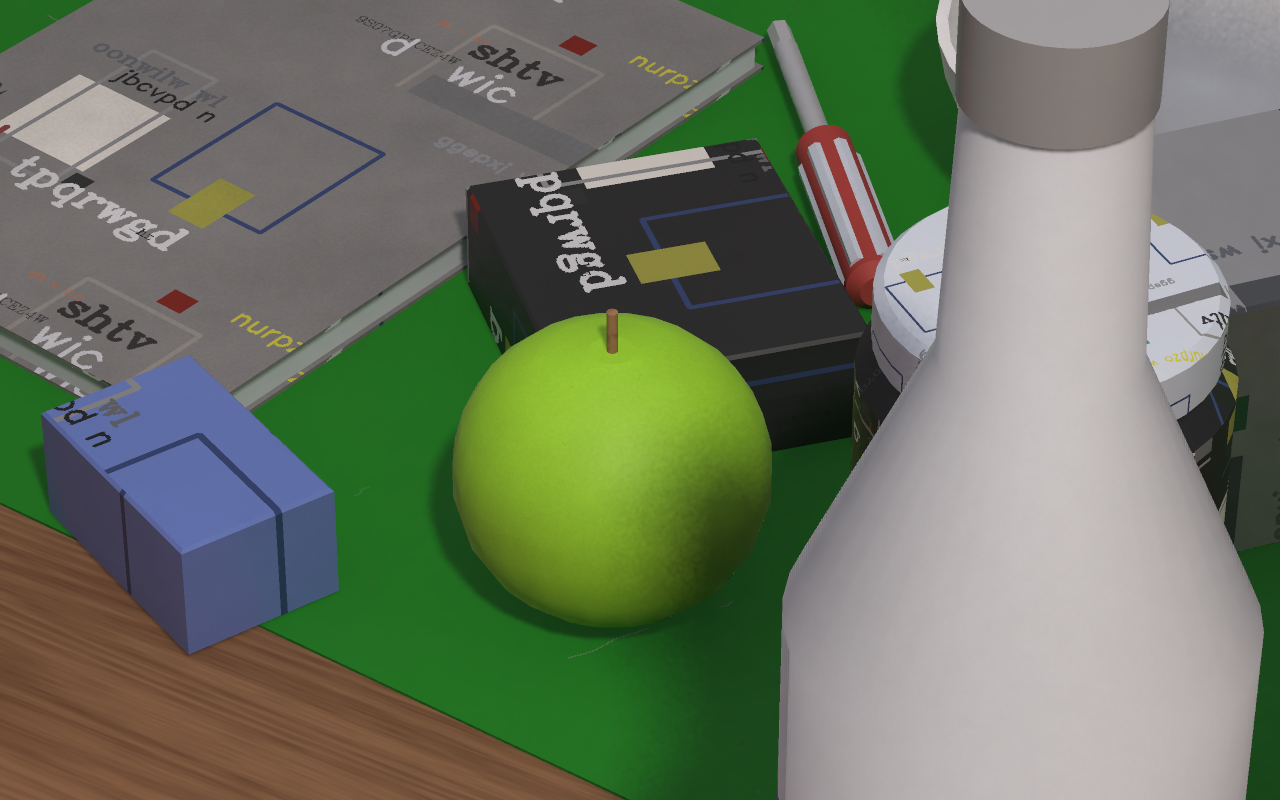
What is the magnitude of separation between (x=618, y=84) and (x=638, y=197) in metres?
0.084

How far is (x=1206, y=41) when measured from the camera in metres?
1.170

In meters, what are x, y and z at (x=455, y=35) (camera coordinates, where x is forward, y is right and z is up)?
(1.185, -0.048, 0.095)

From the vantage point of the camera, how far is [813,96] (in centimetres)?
116.1

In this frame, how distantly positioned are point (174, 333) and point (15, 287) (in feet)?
0.144

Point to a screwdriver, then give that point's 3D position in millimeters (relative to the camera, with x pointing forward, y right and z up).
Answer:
[834,180], at (1123, 48, 54)

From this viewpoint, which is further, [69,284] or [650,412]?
[69,284]

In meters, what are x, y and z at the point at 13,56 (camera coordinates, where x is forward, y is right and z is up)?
(1.177, -0.162, 0.089)

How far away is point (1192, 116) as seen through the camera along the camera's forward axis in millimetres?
1164

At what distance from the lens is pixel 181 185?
1.129m

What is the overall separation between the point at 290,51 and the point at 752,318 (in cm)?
18.9

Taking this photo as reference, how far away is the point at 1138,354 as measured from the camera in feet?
2.226

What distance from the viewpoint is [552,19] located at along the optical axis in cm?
119.2

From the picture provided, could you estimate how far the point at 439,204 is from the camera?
1122 mm

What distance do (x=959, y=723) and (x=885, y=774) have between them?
0.017 meters

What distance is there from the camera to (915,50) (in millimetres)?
1198

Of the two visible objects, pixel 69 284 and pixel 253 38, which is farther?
pixel 253 38

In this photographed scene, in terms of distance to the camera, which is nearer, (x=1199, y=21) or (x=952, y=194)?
(x=952, y=194)
